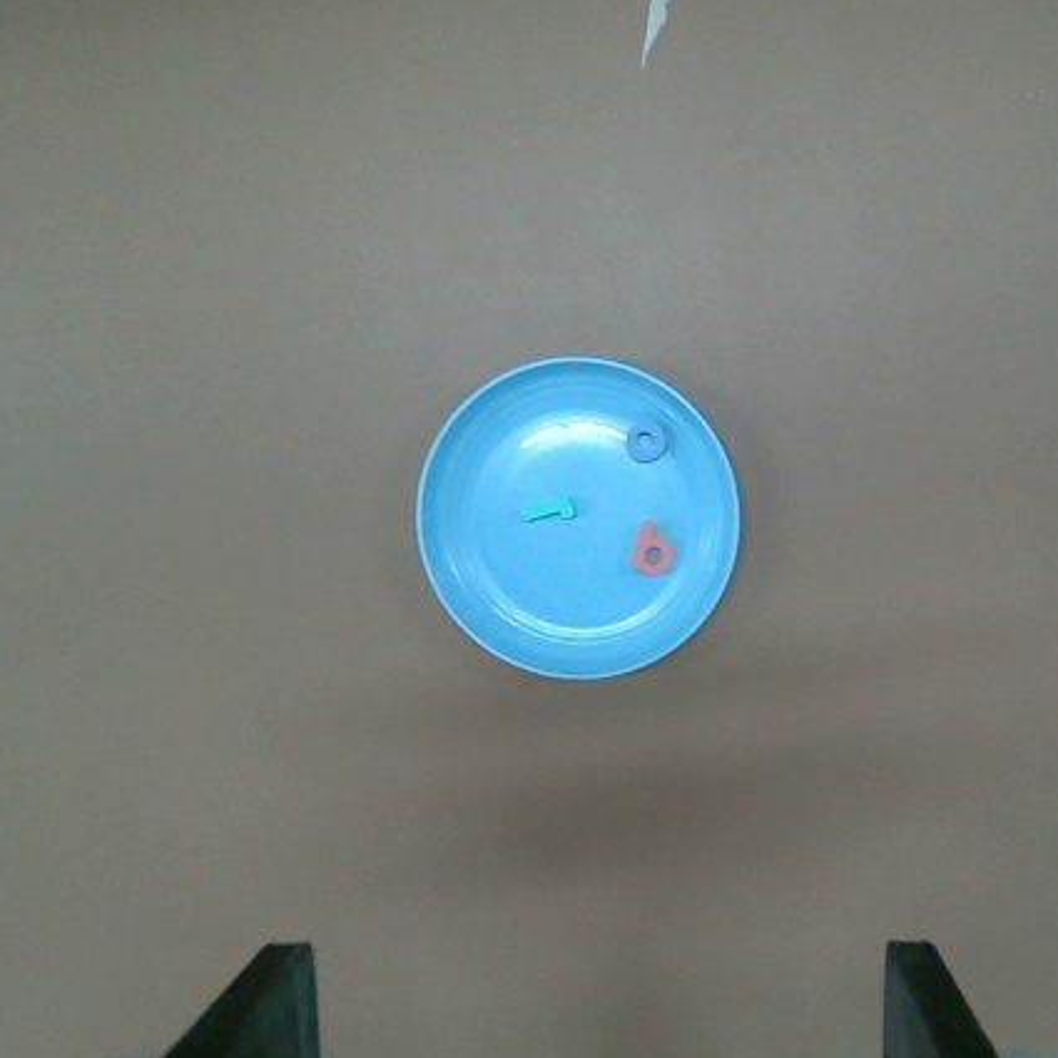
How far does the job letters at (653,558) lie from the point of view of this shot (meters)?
Somewhere near 0.614 meters.
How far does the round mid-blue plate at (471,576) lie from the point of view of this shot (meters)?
Somewhere near 0.611 meters.
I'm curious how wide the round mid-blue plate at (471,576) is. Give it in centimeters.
19.9 centimeters or so.
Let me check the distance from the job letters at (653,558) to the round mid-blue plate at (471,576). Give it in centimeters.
About 11.5 centimeters, straight-line.
